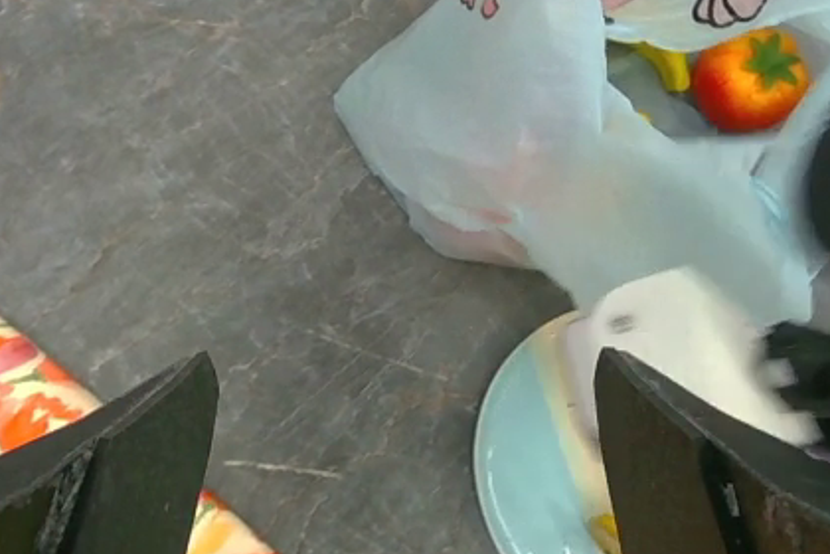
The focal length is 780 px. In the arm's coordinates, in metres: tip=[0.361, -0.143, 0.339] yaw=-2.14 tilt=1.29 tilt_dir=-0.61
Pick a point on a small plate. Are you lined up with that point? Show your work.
Small plate: at (534, 458)
Spot straight below the gripper: (334, 531)
Error right in the image ≈ 0.120 m
Error up in the image ≈ 0.043 m
Image right, in the arm's axes = (cos(yaw), sin(yaw)) = (cos(-2.14), sin(-2.14)) = (-0.539, -0.842)
Image up, in the arm's axes = (-sin(yaw), cos(yaw)) = (0.842, -0.539)
Move = error right * image right + error up * image up = 0.120 * (-0.539, -0.842) + 0.043 * (0.842, -0.539) = (-0.028, -0.124) m
Target = tip + move = (0.361, -0.143) + (-0.028, -0.124) = (0.333, -0.267) m
Distance to move = sqrt((-0.028)^2 + (-0.124)^2) = 0.127 m
Lined up (within 0.02 m)? 0.127 >= 0.02, so no
